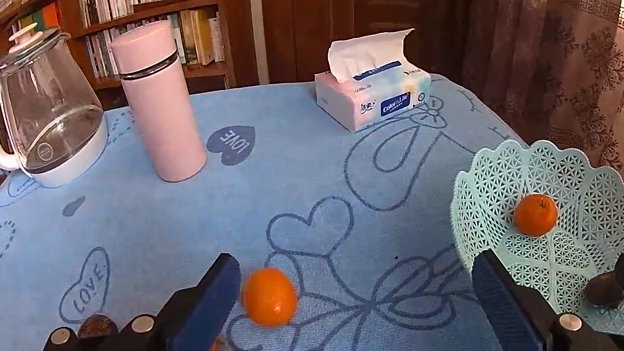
Prompt: Which vertical edge of the picture, right or left, is nearest to the pink tumbler?
Response: left

Prompt: If you flipped this picture across its vertical axis, on which side of the tissue pack would the pink tumbler be: left or right?
Response: right

Prompt: For the tissue pack and the pink tumbler to be equally far from the camera by moving only the pink tumbler, should the pink tumbler go away from the camera or toward the camera?
Response: away from the camera

Prompt: If a function returns true when its first argument is nearer the camera, does `check(the tissue pack, the pink tumbler)` return true?
Response: no

